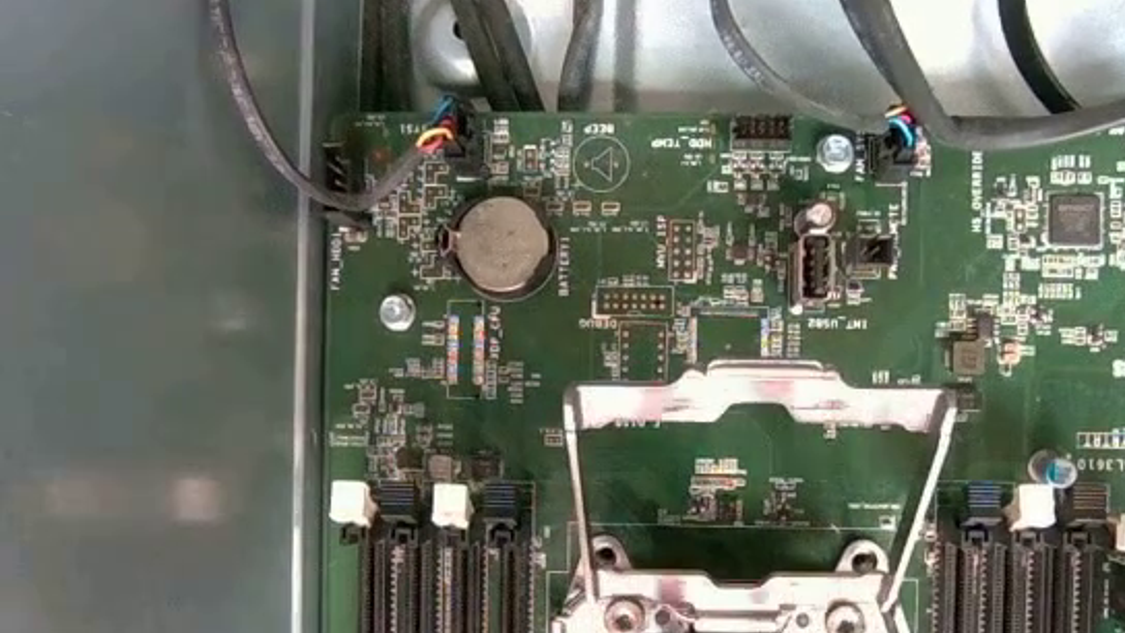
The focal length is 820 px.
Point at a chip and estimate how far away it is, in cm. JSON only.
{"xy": [1072, 212], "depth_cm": 17.5}
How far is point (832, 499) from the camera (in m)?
0.177
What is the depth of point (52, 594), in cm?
10.7
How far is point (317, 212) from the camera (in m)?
0.177
